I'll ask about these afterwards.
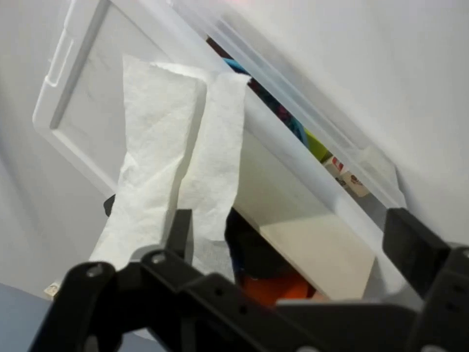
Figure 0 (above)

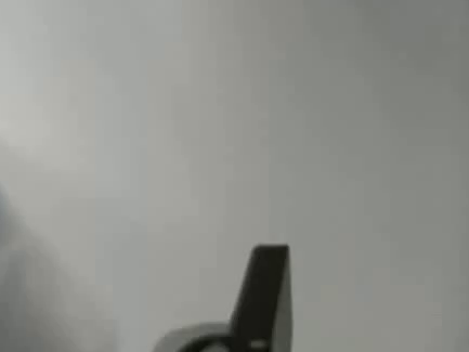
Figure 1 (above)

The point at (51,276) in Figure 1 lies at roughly 44 cm from the camera.
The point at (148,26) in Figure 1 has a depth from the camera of 38 cm.
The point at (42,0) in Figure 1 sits 38 cm from the camera.
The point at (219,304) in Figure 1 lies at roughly 45 cm from the camera.
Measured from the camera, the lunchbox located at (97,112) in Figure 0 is 33 cm away.
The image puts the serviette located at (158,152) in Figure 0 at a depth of 23 cm.
